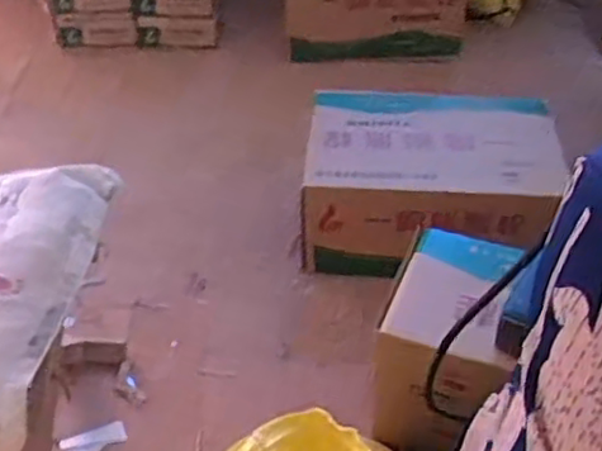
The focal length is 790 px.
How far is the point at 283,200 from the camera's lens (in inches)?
52.47

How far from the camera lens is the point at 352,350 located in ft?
3.755

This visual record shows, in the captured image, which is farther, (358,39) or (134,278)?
(358,39)

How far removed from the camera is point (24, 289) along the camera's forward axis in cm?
81.3

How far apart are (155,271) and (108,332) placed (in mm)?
138

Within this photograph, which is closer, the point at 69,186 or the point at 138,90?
the point at 69,186

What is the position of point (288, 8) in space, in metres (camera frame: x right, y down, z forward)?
(-0.030, -0.516, 1.864)

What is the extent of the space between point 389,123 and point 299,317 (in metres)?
0.357

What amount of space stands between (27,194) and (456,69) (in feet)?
4.713

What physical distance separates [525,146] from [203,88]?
39.37 inches

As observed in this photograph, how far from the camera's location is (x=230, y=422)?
1027 millimetres

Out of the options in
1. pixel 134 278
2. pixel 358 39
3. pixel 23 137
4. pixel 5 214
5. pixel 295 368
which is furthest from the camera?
pixel 358 39

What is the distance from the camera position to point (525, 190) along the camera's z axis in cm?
118.4

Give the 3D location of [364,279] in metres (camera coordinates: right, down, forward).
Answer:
(0.104, 0.089, 1.291)

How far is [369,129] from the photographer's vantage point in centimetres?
130.3

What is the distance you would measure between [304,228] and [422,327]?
465mm

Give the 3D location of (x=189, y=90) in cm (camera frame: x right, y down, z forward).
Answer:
(-28.8, -34.9, 203.0)

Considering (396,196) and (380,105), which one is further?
(380,105)

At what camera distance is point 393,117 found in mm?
1318

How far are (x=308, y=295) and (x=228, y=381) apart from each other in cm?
22.7

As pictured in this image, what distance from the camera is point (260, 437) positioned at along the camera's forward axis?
0.729 metres

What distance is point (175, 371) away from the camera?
112.2 cm

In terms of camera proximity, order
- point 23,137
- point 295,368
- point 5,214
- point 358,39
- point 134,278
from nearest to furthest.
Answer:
point 5,214 → point 295,368 → point 134,278 → point 23,137 → point 358,39
